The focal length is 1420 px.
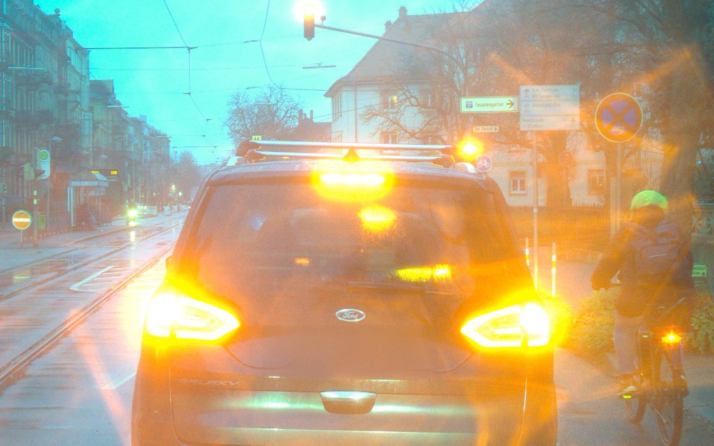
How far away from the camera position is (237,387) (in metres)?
5.54

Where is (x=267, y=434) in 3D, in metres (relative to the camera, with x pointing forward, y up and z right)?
(5.49, -0.82, -0.35)

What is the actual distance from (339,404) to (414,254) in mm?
650

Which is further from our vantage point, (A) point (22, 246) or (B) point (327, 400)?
(A) point (22, 246)

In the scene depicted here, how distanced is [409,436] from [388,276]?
62 cm

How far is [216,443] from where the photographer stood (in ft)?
18.3

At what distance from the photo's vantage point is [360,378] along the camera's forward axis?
5.50 m

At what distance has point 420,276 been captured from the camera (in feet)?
18.2

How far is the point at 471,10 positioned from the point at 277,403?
101 ft

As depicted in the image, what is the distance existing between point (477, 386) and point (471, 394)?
0.08 m

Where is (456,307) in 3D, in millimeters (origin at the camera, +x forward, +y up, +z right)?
(5518, -327, 387)

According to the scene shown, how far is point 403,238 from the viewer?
5.53 meters

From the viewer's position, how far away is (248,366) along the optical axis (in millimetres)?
5575

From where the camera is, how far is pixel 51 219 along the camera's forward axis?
4714 centimetres

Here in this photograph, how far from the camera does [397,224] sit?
18.3 ft

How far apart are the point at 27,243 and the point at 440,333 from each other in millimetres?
42957

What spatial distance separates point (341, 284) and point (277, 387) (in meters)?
0.47

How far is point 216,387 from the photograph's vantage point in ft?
18.2

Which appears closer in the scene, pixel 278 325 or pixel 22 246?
pixel 278 325

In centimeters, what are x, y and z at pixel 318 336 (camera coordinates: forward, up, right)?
(551, -44, -15)
